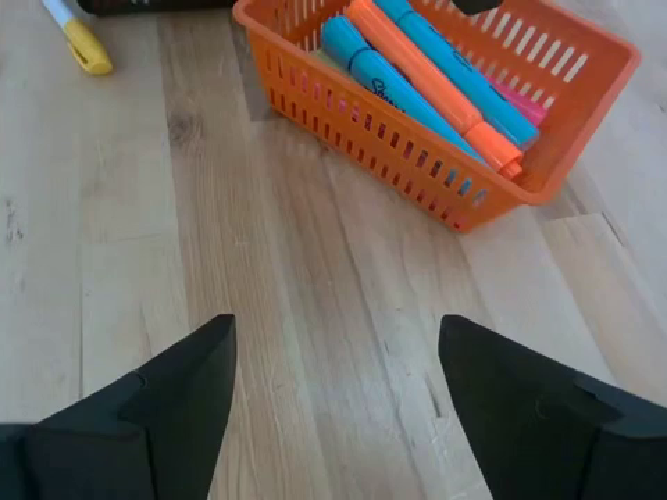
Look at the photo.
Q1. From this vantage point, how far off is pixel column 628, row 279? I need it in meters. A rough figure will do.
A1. 0.23 m

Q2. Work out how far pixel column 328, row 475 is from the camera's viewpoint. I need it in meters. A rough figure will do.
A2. 0.17 m

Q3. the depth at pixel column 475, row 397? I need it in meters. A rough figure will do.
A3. 0.09 m

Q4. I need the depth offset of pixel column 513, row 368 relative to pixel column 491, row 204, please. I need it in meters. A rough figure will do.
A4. -0.11 m

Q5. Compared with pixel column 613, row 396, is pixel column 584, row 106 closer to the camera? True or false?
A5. False

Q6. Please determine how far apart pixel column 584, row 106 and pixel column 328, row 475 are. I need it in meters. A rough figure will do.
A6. 0.19 m

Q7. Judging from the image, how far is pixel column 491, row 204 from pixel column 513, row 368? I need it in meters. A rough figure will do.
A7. 0.12 m

